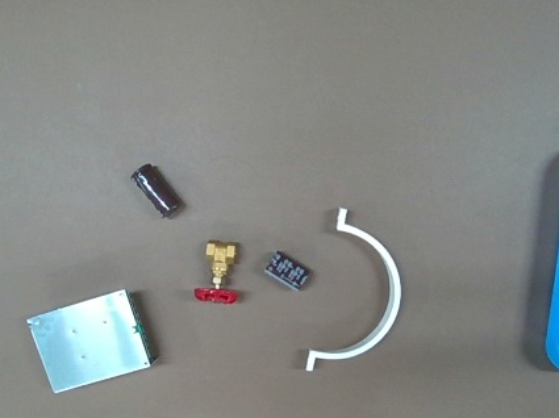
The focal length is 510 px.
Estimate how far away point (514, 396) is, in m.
0.628
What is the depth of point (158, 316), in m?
0.642
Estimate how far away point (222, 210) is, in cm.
61.9
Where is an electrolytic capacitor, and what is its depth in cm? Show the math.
Pixel: (149, 180)
Opposite edges: (140, 169), (175, 211)
Span in the image = √((175 − 140)² + (211 − 169)²) = 55 px
Actual span ≈ 6.4 cm
Depth = focal length × actual span ÷ span in the image = 510 × 6.4 ÷ 55 = 59.3 cm
